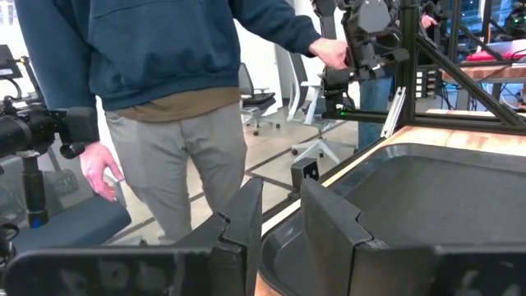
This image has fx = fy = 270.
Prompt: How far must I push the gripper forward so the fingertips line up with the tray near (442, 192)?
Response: 26.4 cm

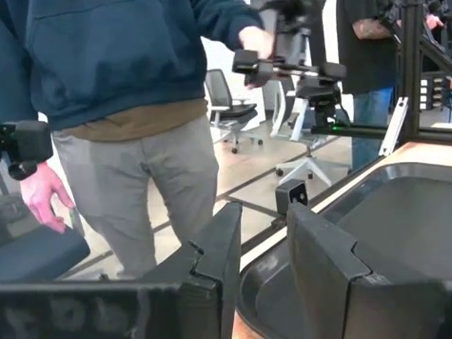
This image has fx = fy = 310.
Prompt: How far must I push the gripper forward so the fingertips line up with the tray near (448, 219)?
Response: 26.5 cm

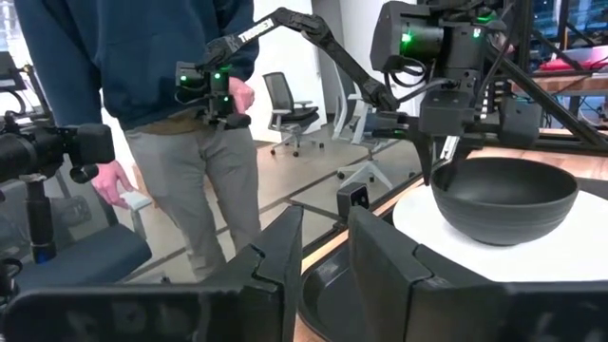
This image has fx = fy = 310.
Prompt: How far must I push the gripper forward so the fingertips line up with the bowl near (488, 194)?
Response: 28.7 cm

